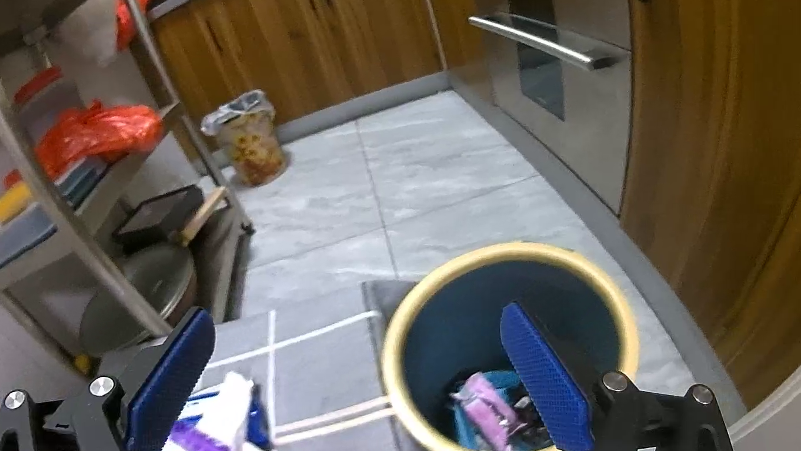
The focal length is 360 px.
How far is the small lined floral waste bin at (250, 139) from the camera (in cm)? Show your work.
Actual size ~ 21.6 cm
Edge pixels: (226, 156), (275, 122)
Apparent size = sqrt((275 - 226)**2 + (156 - 122)**2) = 60 px
Depth = focal length * actual size / apparent size = 360 * 21.6 / 60 = 129.6 cm
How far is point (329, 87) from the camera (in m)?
1.42
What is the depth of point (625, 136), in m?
0.46
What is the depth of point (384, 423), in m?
0.31
